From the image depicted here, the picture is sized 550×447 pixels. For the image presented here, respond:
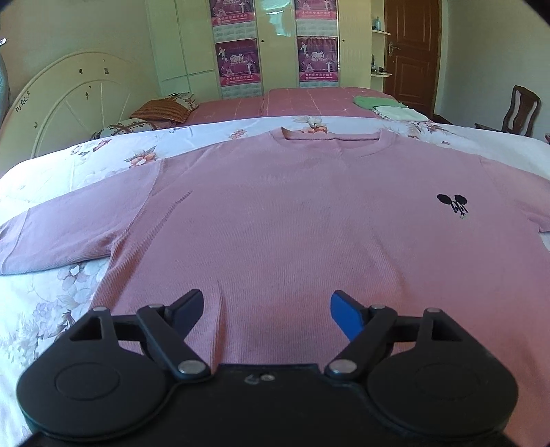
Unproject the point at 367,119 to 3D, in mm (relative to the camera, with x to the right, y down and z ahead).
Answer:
(187, -215, 424)

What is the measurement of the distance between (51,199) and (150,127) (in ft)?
3.369

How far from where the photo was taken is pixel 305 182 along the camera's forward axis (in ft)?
0.925

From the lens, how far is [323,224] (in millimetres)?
232

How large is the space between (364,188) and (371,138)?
147 mm

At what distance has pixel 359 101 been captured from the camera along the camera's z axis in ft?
4.384

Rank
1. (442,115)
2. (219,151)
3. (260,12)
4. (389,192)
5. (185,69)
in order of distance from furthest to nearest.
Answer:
1. (442,115)
2. (185,69)
3. (260,12)
4. (219,151)
5. (389,192)

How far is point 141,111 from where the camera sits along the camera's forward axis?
54.32 inches

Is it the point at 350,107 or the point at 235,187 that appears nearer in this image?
the point at 235,187

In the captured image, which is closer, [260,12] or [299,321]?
[299,321]

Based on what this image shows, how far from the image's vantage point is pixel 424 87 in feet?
7.843

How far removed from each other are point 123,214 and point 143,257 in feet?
0.282

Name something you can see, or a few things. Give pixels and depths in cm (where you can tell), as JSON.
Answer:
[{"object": "headboard", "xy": [69, 102], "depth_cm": 86.5}, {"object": "pink quilt", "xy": [303, 102], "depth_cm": 136.2}, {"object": "floral white bedcover", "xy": [51, 303]}, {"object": "small black emblem", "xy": [453, 203], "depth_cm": 23.9}]

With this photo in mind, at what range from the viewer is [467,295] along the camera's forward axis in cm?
15.7

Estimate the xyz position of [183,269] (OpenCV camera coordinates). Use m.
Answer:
(-0.071, 0.030, 0.205)

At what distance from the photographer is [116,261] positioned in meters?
0.214

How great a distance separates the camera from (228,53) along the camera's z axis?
6.106ft

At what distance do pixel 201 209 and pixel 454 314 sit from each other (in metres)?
0.251
